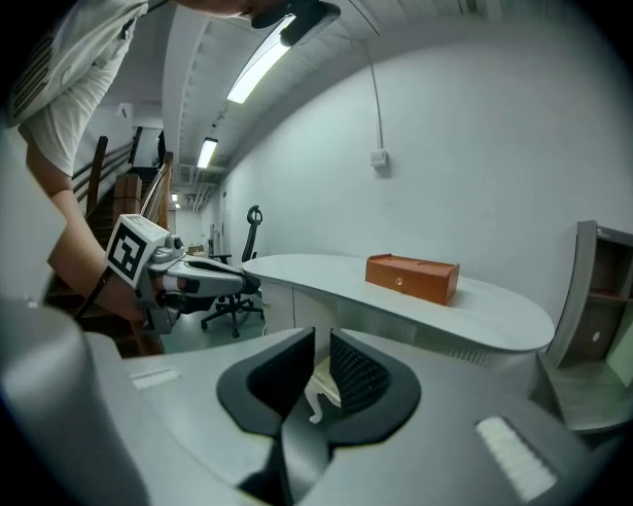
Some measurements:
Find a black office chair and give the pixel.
<231, 303>

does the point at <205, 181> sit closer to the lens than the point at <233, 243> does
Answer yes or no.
no

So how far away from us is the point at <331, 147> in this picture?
It's roughly 3 feet from the lens.

